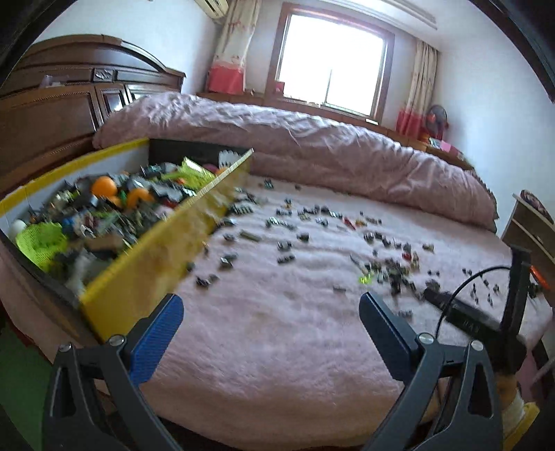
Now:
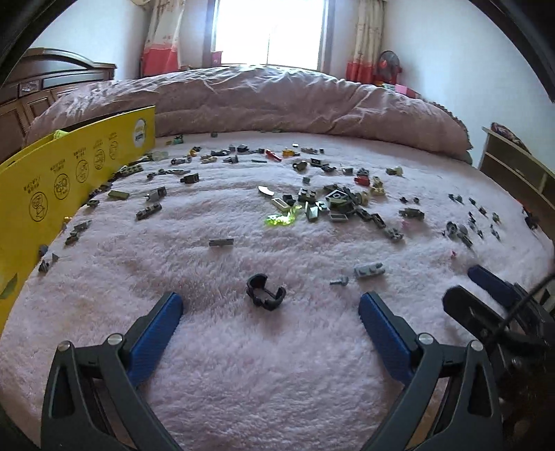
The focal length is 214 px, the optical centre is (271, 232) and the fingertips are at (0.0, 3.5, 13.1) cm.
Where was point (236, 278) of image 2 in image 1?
[349, 307]
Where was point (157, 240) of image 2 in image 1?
[301, 281]
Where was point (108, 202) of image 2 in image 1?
[243, 240]
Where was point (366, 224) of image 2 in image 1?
[406, 288]
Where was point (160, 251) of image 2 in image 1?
[305, 288]
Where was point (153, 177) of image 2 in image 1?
[271, 225]
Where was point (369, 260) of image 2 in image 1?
[406, 308]
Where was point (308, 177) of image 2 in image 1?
[375, 250]
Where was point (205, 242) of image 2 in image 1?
[329, 286]
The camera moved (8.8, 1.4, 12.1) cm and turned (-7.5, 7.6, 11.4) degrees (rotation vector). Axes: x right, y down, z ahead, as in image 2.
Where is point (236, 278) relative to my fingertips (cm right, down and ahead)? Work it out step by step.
In image 1: (349, 307)
Lens distortion: too large to triangulate
Estimated depth ~ 11.5 cm
Right of the camera = (x - centre x) * depth / focal length = (236 - 271) * 11.5 / 214 = -1.9 cm
Down from the camera = (y - centre y) * depth / focal length = (278 - 232) * 11.5 / 214 = 2.5 cm
Offset = (right, down, depth) - fingertips = (-1.9, 2.5, 11.5) - (0.0, 3.5, 13.1) = (-1.9, -1.0, -1.6) cm
Between the fingers? maybe
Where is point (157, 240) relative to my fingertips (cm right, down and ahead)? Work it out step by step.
In image 1: (301, 281)
Lens distortion: too large to triangulate
Estimated depth ~ 13.2 cm
Right of the camera ~ -7.9 cm
Down from the camera ~ 0.6 cm
Offset = (right, down, depth) - fingertips = (-7.9, 0.6, 13.2) - (0.0, 3.5, 13.1) = (-7.9, -2.9, 0.1) cm
Between the fingers? no
